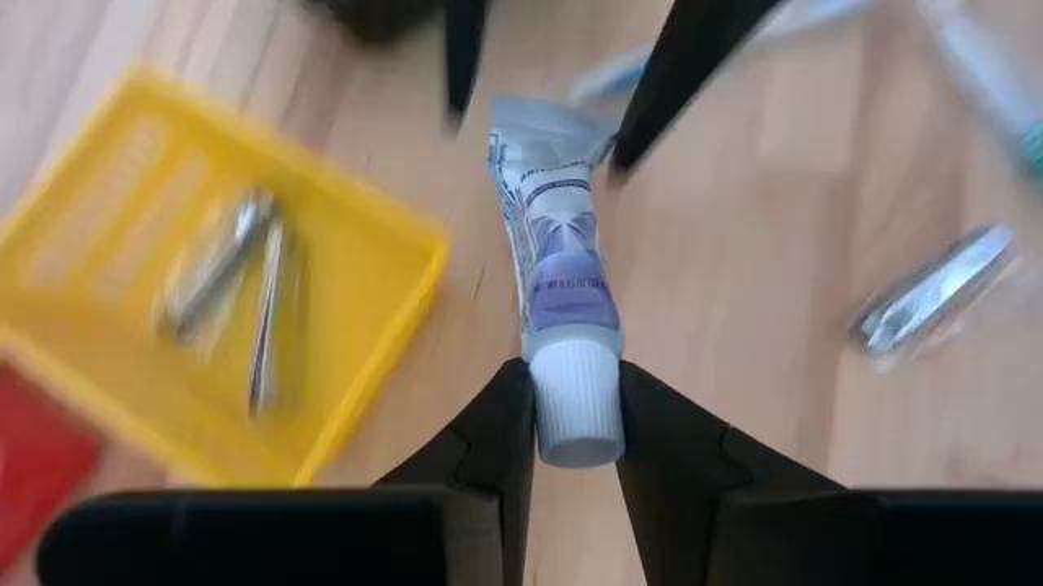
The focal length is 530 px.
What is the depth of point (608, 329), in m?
0.100
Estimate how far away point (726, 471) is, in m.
0.062
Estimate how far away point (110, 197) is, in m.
0.216
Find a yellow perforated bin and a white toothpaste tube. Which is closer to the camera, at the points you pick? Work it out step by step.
Yellow perforated bin: at (168, 155), depth ≈ 22.8 cm
White toothpaste tube: at (548, 140), depth ≈ 13.0 cm
Comparison: 13.0 < 22.8
Closer: white toothpaste tube
